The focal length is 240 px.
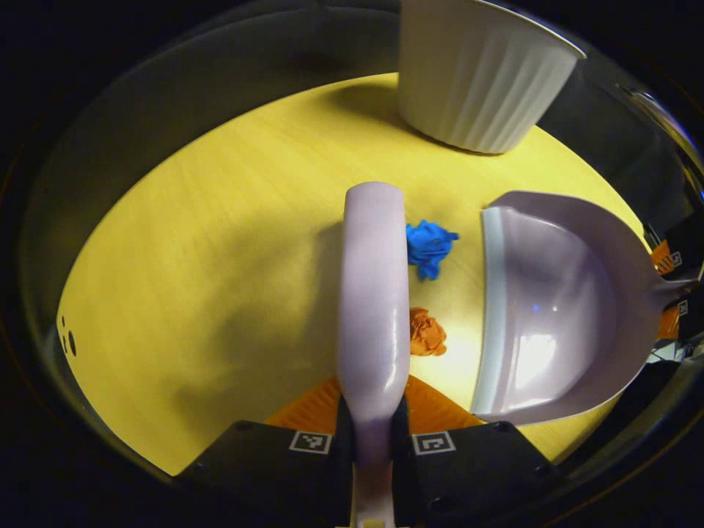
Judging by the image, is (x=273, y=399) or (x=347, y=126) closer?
(x=273, y=399)

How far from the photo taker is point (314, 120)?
0.28 meters

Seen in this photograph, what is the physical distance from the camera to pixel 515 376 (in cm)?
15.9

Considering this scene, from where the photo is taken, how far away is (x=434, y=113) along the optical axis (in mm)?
207

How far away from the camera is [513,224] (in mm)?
207

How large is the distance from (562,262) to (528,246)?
57 mm

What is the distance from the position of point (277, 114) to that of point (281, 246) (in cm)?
26.3

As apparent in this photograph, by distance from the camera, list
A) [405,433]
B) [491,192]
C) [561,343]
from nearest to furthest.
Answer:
[405,433] < [561,343] < [491,192]

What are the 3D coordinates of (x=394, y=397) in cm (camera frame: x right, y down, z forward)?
(1.9, 7.1, 9.3)

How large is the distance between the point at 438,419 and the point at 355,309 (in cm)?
7.3

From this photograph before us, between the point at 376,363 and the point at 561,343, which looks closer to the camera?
the point at 376,363

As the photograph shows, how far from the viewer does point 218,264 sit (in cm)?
20.8

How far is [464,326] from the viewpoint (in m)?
0.18

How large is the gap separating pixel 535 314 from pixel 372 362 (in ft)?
0.63

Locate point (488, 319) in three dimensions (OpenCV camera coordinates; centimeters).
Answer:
(12.4, 5.8, 18.3)

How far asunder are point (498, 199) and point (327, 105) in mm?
297

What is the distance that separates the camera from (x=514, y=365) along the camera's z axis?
0.16 meters

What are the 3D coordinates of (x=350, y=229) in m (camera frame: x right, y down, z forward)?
(-0.001, -0.021, 0.123)

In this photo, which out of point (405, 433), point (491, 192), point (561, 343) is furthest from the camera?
point (491, 192)

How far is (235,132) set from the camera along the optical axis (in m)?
0.27

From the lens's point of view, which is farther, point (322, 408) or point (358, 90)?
point (358, 90)

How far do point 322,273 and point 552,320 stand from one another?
24.5 cm

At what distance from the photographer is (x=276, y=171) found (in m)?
0.25
